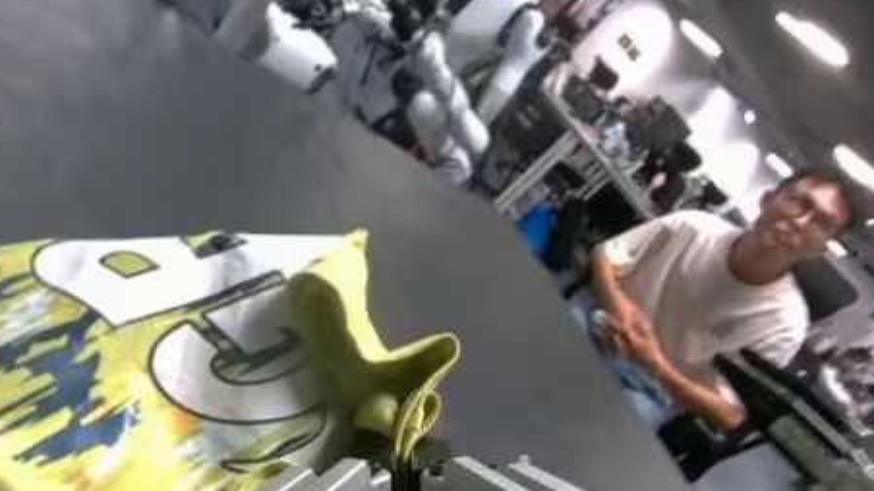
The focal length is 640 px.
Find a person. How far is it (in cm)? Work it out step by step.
Position in the image: (712, 310)
Opposite edges: (657, 219), (807, 331)
Size in the image = √((807 - 657)² + (331 - 219)²) = 187 px
Physical size ≈ 44.2 cm
Distance = focal length · physical size / size in the image = 640 · 44.2 / 187 = 151.3 cm
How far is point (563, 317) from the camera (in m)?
0.71
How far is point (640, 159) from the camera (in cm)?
437.8
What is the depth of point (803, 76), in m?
5.57
